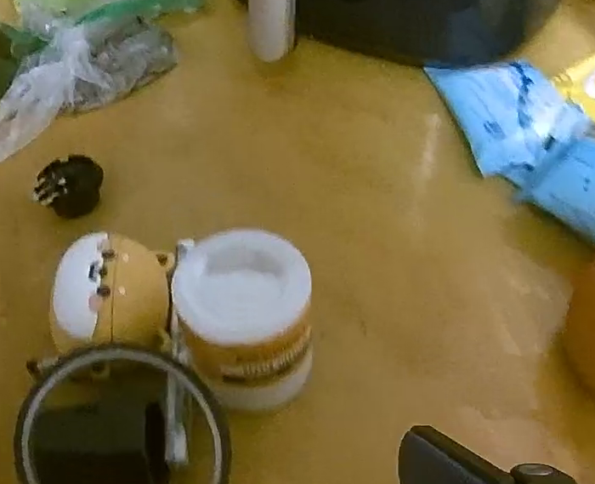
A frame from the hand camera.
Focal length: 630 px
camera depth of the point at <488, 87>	40 cm.
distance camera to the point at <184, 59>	47 cm.
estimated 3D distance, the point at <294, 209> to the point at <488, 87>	16 cm.
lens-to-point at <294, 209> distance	35 cm.
